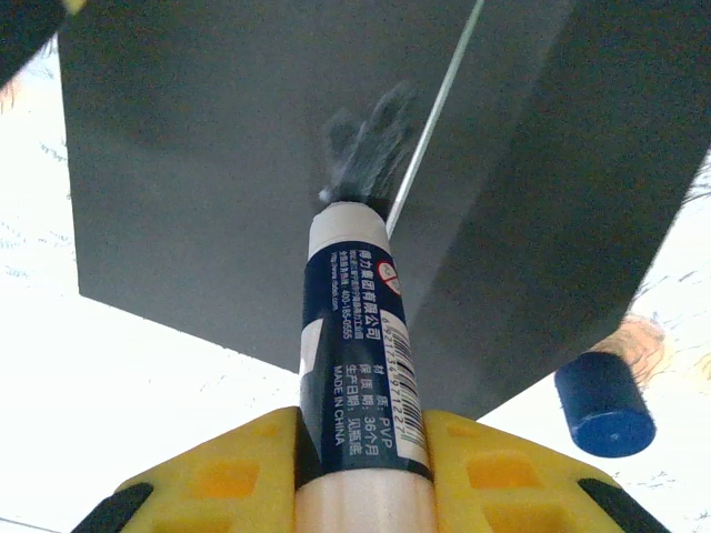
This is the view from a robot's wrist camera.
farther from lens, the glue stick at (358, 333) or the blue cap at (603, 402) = the blue cap
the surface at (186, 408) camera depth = 20 cm
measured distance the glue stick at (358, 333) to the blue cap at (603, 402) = 9 cm
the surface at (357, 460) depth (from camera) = 7 cm
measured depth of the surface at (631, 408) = 13 cm
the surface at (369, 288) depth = 10 cm
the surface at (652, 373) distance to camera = 15 cm
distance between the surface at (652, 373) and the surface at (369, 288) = 12 cm
